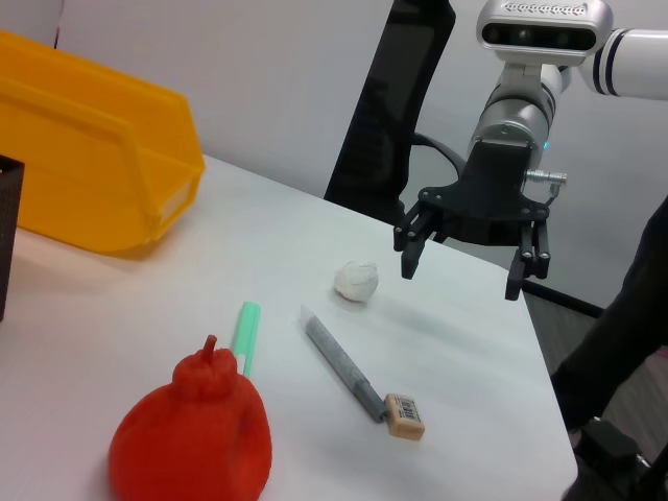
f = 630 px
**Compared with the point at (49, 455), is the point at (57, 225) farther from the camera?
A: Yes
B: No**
A

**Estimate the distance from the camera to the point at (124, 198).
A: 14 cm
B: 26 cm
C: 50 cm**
C

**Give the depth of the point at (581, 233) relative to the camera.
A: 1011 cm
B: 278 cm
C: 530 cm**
B

